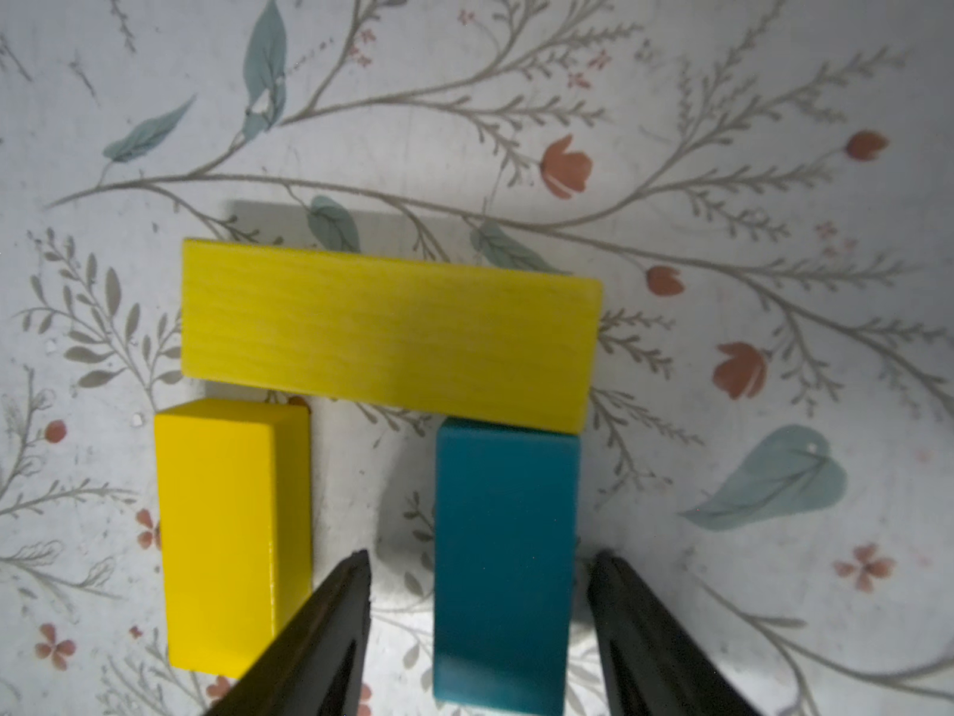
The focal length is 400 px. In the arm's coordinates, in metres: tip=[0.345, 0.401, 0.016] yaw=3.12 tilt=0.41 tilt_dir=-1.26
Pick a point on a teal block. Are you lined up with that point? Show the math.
Teal block: pixel (505, 558)
Where the gripper would land: (490, 579)
Gap right in the image ≈ 0.005 m
Gap up in the image ≈ 0.011 m
Image right, in the arm's axes = (cos(yaw), sin(yaw)) = (cos(3.12), sin(3.12)) = (-1.000, 0.022)
Image up, in the arm's axes = (-sin(yaw), cos(yaw)) = (-0.022, -1.000)
Move = gap right * image right + gap up * image up = 0.005 * (-1.000, 0.022) + 0.011 * (-0.022, -1.000) = (-0.005, -0.011) m
Goal = tip + move = (0.345, 0.401) + (-0.005, -0.011) = (0.340, 0.390) m
Distance to move = sqrt((-0.005)^2 + (-0.011)^2) = 0.012 m
Lined up (within 0.02 m)? 0.012 < 0.02, so yes
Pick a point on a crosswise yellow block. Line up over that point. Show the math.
Crosswise yellow block: pixel (390, 327)
Where the gripper would land: (490, 579)
Gap right in the image ≈ -0.019 m
Gap up in the image ≈ 0.056 m
Image right, in the arm's axes = (cos(yaw), sin(yaw)) = (cos(3.12), sin(3.12)) = (-1.000, 0.022)
Image up, in the arm's axes = (-sin(yaw), cos(yaw)) = (-0.022, -1.000)
Move = gap right * image right + gap up * image up = -0.019 * (-1.000, 0.022) + 0.056 * (-0.022, -1.000) = (0.018, -0.056) m
Goal = tip + move = (0.345, 0.401) + (0.018, -0.056) = (0.363, 0.345) m
Distance to move = sqrt(0.018^2 + (-0.056)^2) = 0.059 m
Already lined up (within 0.02 m)? 0.059 >= 0.02, so no
